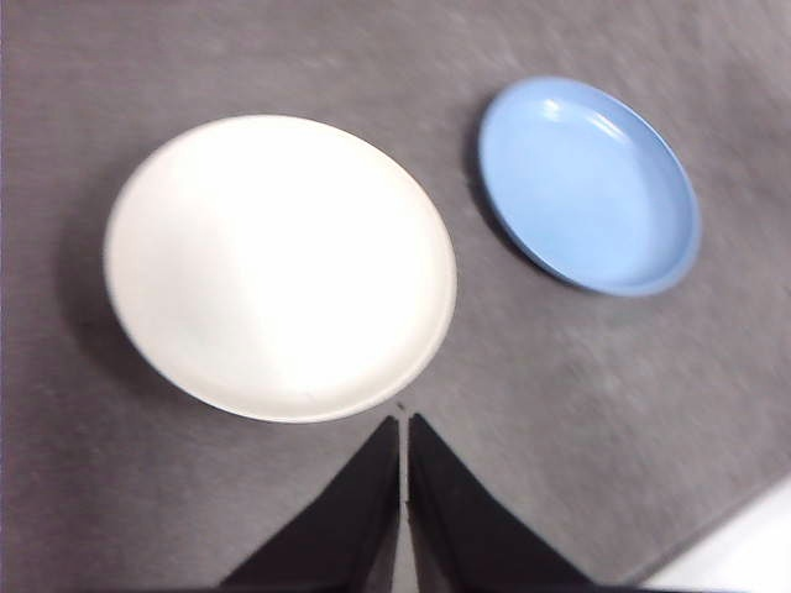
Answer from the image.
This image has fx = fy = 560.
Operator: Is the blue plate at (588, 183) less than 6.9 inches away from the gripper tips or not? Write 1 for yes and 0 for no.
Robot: 0
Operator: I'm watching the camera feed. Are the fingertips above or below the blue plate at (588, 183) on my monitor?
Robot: below
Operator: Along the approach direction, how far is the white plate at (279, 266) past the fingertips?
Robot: approx. 9 inches
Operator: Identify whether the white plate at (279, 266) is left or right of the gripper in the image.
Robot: left
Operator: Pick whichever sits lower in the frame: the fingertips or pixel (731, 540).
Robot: pixel (731, 540)
